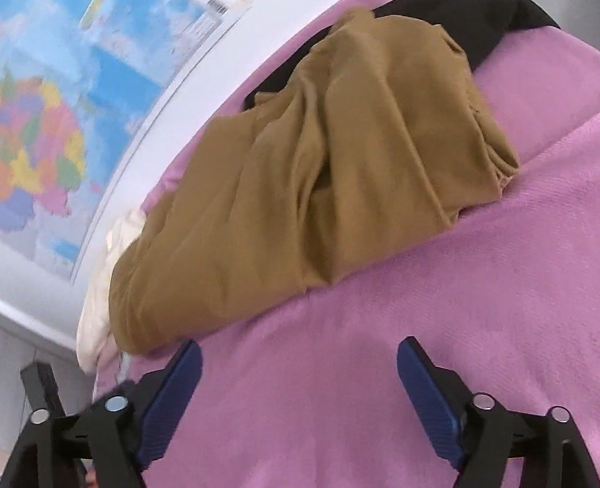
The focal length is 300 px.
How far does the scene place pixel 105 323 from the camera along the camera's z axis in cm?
41.4

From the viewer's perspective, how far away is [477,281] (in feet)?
0.384

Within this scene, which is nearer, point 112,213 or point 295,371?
point 295,371

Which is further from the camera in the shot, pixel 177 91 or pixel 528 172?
pixel 177 91

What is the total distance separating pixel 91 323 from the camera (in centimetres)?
42.2

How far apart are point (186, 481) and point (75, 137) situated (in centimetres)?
57.0

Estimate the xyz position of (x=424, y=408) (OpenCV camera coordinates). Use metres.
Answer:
(0.040, 0.051, 0.079)

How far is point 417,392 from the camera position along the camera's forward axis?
85mm

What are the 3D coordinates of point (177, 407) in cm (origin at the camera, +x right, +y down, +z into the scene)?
(-4.0, 5.2, 8.0)

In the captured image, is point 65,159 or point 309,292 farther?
point 65,159

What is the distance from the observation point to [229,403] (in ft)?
0.617

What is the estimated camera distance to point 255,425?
16.3cm

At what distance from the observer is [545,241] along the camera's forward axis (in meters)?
0.099

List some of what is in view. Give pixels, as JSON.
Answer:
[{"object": "map", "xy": [31, 106]}, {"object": "black garment", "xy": [482, 14]}]

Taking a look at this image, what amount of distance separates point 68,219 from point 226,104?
510mm

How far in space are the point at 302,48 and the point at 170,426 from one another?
383 millimetres

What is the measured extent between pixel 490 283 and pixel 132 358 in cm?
46.8

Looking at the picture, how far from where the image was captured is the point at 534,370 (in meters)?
0.079
